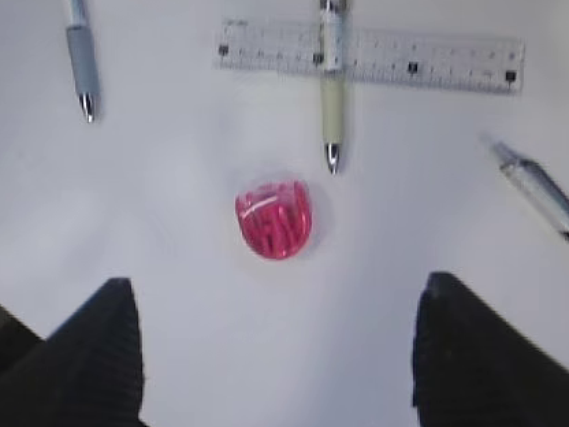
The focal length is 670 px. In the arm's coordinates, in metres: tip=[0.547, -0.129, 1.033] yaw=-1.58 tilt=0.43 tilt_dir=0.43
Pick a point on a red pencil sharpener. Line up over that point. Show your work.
Red pencil sharpener: at (274, 214)
Going straight down, the gripper lands at: (350, 180)
Offset right in the image ≈ -0.039 m
Offset up in the image ≈ -0.016 m
Image right, in the arm's axes = (cos(yaw), sin(yaw)) = (cos(-1.58), sin(-1.58)) = (-0.009, -1.000)
Image up, in the arm's axes = (-sin(yaw), cos(yaw)) = (1.000, -0.009)
Move = offset right · image right + offset up · image up = -0.039 · (-0.009, -1.000) + (-0.016) · (1.000, -0.009) = (-0.016, 0.039) m
New position = tip + move = (0.547, -0.129) + (-0.016, 0.039) = (0.531, -0.090) m
Distance to move = √((-0.016)² + 0.039²) = 0.042 m
Already lined up (within 0.02 m)? 0.042 ≥ 0.02, so no
